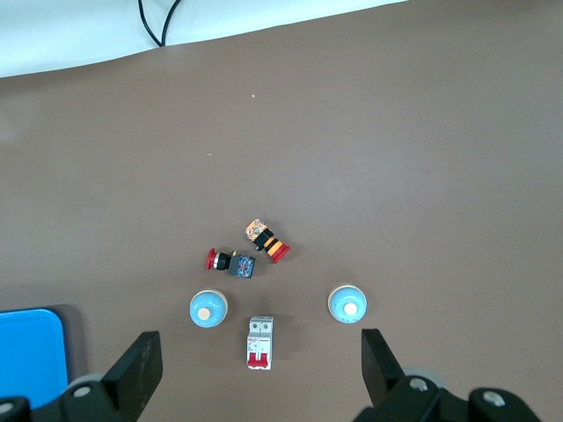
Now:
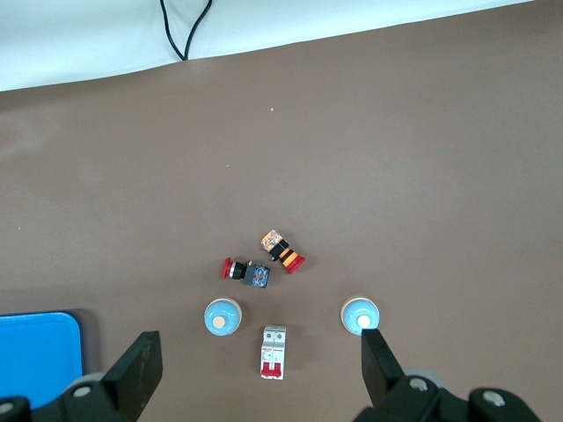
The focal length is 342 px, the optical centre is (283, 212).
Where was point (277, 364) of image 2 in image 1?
[264, 354]
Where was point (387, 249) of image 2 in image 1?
[373, 235]
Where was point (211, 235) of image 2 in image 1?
[194, 226]
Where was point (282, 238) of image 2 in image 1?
[267, 227]
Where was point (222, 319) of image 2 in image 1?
[207, 311]
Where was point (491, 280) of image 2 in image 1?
[478, 265]
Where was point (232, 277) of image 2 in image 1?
[217, 268]
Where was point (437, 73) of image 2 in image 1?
[421, 55]
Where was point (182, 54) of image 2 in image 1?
[159, 40]
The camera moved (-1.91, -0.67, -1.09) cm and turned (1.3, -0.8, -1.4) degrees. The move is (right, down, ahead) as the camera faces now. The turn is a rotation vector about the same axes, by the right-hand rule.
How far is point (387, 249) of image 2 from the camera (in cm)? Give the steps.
In image 1: (373, 235)
Lens distortion: small
With the camera's turn undone = (373, 235) rotated by (-1.3, 0.8, 1.4) degrees = (378, 245)
Disparity in x = 378 - 387 = -9 px, too small to triangulate
Depth ≈ 59.2 cm
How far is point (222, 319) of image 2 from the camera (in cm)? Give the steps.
In image 1: (207, 311)
Lens distortion: small
With the camera's turn undone = (207, 311) rotated by (-1.3, 0.8, 1.4) degrees = (209, 317)
Disparity in x = 209 - 222 = -13 px
Pixels from centre = 209 - 283 = -74 px
Depth = (focal length · move right - pixels from centre · move ahead) / disparity = (342 · (-1.91) - (-74) · (-1.09)) / (-13) = (-653.22 - 80.66) / (-13) = -733.88 / (-13) = 56.5 cm
